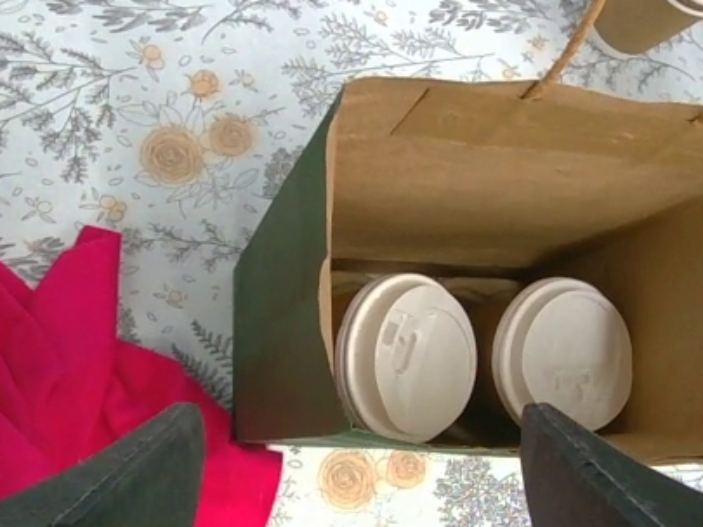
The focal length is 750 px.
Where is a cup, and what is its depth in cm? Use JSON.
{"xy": [407, 333], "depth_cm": 37.2}
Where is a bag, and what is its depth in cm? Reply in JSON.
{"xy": [523, 181], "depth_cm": 33.5}
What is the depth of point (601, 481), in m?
0.100
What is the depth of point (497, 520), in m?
0.510
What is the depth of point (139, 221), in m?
0.466
